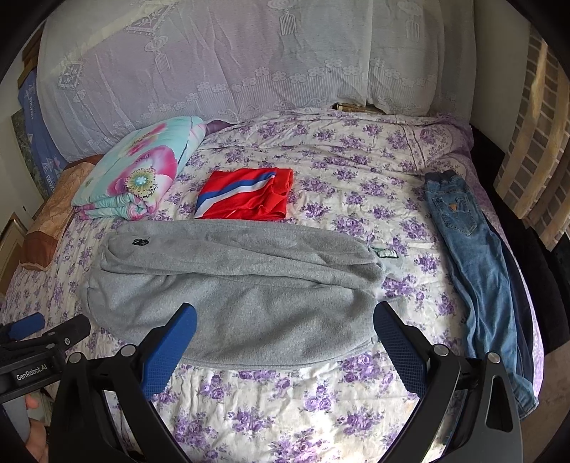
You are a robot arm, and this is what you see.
Prompt: Distance of point (170, 119) from the lens?
(1) 128 cm
(2) 63 cm
Response: (2) 63 cm

Prompt: Estimate how far point (170, 119) lies from point (306, 121) in the physical scene.
(1) 50 cm
(2) 90 cm
(3) 15 cm
(4) 28 cm
Response: (1) 50 cm

Prompt: Determine whether point (115, 238) is positioned at a distance of less than 25 cm from the camera.
(1) Yes
(2) No
Response: (2) No

